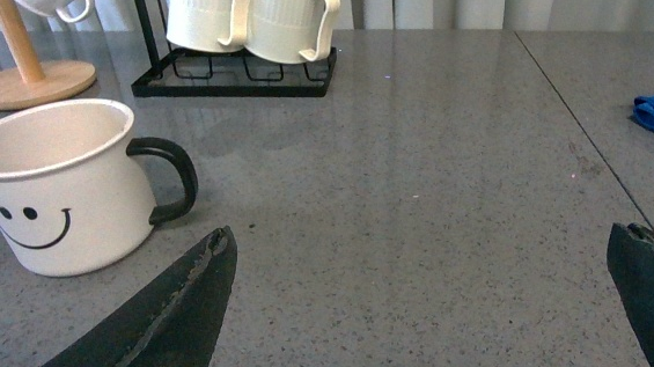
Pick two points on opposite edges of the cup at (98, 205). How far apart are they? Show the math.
Real size ≈ 11.2 cm
Opposite edges: (98, 100), (98, 268)
Size in pixels = 268 - 100 = 168 px
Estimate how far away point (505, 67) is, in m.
0.58
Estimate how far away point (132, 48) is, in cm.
66.1
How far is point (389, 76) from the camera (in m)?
0.56
